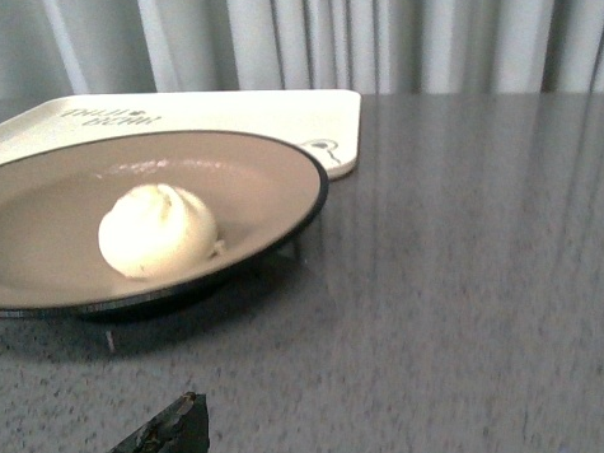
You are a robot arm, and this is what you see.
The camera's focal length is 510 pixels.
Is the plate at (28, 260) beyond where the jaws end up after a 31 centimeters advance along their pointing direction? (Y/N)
N

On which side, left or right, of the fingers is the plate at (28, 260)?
left

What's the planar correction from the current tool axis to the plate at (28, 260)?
19.0 centimeters to the left and 5.1 centimeters down

